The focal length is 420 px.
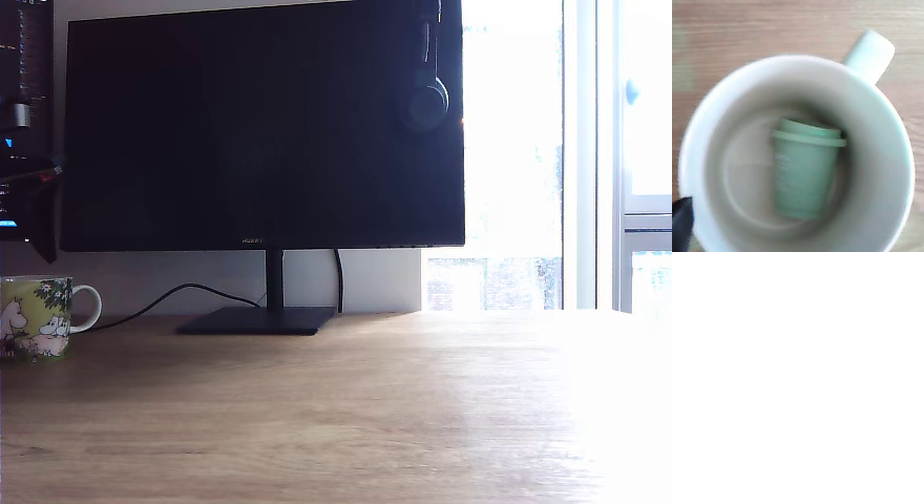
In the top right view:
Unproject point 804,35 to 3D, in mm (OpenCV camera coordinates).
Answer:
(3, -51, 238)

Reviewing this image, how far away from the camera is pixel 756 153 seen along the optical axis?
0.714 feet

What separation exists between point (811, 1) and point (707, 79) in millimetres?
74

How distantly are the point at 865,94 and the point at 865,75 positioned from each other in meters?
0.010

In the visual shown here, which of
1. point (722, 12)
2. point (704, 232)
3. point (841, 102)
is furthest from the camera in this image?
point (722, 12)

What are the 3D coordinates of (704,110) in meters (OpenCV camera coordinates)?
(-0.033, -0.005, 0.150)

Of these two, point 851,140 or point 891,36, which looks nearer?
point 851,140

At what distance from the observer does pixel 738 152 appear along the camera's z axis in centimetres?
21.7

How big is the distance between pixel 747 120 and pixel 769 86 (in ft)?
0.150

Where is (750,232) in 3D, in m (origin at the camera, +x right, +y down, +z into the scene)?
(-0.023, 0.051, 0.204)

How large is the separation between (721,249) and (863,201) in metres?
0.064

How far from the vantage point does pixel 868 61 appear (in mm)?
167

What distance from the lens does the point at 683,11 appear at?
0.232 metres

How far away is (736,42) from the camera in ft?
0.764

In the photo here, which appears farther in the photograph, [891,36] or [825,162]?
[891,36]

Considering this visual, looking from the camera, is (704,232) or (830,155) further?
(830,155)

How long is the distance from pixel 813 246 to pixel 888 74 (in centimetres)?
10.9

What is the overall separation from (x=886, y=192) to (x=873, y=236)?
1.7cm

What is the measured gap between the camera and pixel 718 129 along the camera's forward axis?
181 millimetres

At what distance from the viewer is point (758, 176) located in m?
0.217

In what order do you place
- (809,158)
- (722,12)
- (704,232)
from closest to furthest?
1. (704,232)
2. (809,158)
3. (722,12)

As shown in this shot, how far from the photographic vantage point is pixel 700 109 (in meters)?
0.149

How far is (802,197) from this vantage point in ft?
0.665
